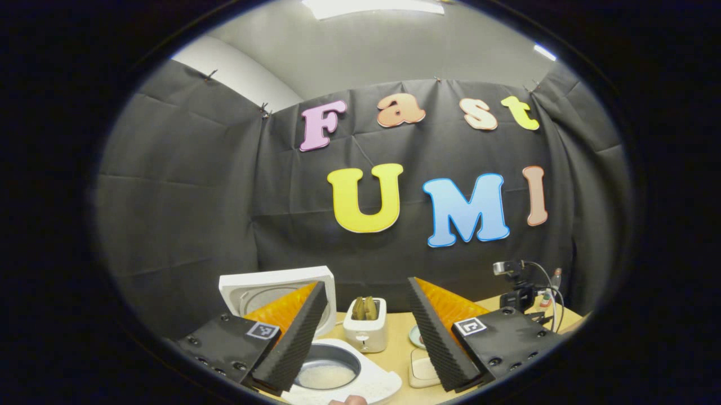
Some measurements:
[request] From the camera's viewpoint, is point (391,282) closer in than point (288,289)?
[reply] no
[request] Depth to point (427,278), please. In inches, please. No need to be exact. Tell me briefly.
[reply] 27 in.
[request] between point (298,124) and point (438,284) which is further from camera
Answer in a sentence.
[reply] That would be point (298,124).
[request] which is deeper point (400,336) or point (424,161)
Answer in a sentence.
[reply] Point (424,161), it's more distant.
